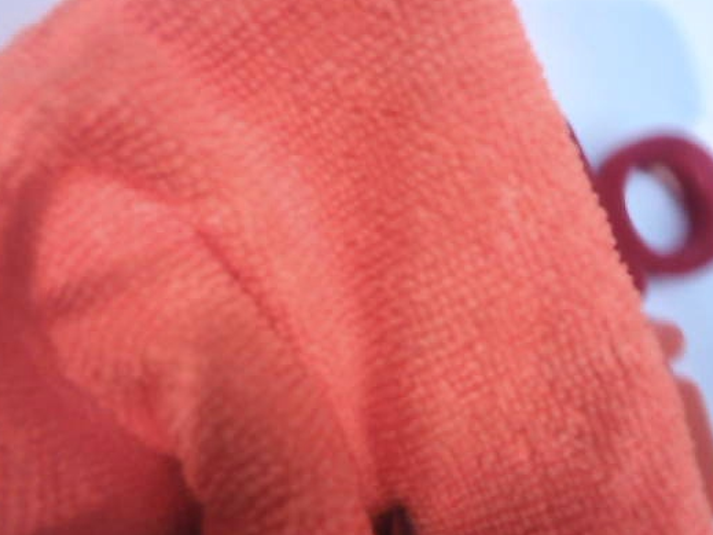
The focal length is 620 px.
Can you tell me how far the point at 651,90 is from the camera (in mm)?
88

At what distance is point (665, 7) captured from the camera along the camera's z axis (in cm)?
8.7

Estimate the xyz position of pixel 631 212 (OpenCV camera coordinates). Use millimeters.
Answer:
(40, -8, 90)

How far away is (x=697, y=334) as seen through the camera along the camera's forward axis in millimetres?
90

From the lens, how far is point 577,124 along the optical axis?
0.294ft

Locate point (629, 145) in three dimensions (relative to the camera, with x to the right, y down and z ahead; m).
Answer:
(0.039, -0.018, 0.089)

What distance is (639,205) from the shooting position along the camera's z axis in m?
0.090

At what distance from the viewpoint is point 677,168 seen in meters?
0.089

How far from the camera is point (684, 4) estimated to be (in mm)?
87

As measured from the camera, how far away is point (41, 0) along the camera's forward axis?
9.5cm

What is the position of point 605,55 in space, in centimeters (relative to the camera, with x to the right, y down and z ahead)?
(3.6, -3.0, 8.9)

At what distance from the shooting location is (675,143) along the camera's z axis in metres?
0.088
